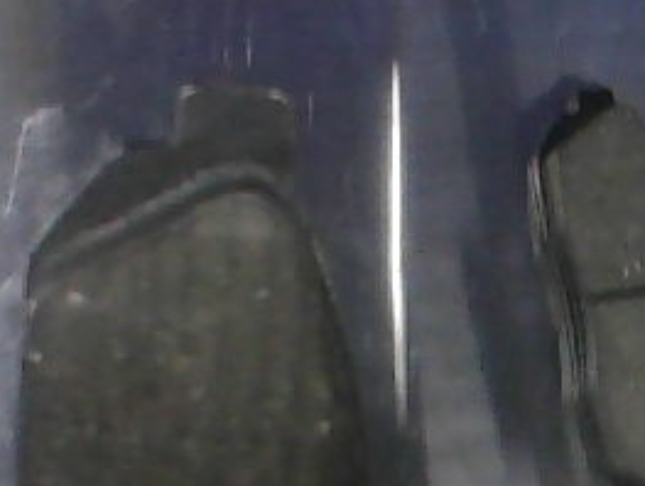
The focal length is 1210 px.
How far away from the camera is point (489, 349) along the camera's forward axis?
0.314 meters

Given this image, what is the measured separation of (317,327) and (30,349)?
0.027 metres

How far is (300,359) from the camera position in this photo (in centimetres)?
11.3

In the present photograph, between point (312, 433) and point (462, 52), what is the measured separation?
23.5cm

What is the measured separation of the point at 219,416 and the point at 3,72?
225mm

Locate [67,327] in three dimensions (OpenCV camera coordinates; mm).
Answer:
(-24, 8, 112)

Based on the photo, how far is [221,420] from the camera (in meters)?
0.111

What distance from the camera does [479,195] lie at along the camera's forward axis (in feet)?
1.064

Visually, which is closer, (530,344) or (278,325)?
(278,325)

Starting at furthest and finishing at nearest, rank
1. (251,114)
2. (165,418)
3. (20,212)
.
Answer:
(20,212) → (251,114) → (165,418)

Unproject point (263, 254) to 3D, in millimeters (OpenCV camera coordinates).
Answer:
(-6, 1, 113)

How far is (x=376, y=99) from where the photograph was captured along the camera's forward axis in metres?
0.327

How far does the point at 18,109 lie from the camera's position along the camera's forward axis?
0.313 metres

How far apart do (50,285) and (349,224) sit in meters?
0.208

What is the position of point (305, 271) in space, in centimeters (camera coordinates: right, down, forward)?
(-0.2, 0.3, 11.5)

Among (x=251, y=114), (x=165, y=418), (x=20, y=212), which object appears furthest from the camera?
(x=20, y=212)

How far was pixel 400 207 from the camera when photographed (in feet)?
1.053

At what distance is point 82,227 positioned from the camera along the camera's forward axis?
116 mm

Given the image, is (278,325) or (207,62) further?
(207,62)

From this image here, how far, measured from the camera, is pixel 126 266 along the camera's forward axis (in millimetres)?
113

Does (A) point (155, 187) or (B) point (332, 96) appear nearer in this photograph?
(A) point (155, 187)
